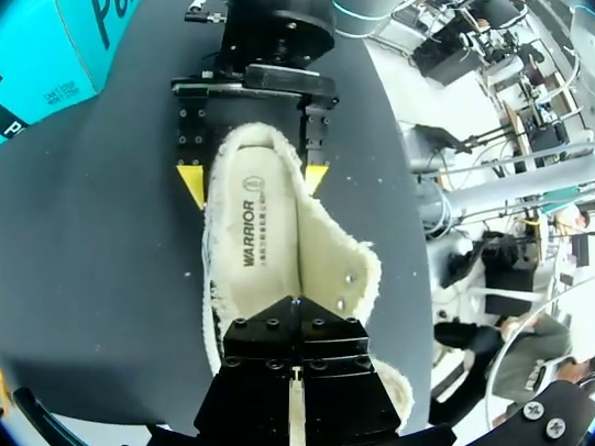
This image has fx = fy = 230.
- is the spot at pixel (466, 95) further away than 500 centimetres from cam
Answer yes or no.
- No.
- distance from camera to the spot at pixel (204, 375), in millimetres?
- 171 millimetres.
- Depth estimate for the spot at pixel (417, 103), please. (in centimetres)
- 149.4 centimetres.
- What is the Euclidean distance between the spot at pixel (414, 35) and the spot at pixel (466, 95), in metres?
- 1.418 metres.
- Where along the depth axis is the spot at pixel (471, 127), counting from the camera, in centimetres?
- 187.5 centimetres.
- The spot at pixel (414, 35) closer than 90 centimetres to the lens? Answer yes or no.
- No.
